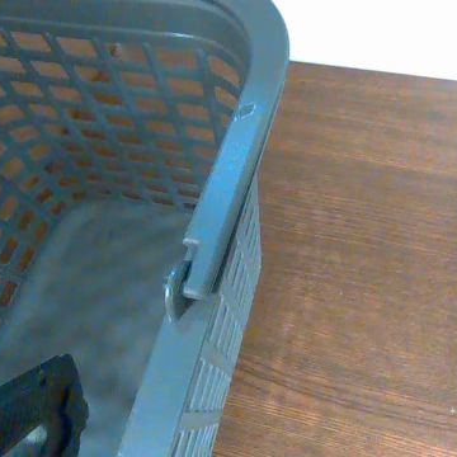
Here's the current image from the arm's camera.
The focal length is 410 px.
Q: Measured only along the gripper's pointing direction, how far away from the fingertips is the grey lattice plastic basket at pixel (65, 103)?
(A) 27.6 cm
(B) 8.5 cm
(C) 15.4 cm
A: (A) 27.6 cm
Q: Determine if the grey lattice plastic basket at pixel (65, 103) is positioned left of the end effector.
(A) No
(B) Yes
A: (B) Yes
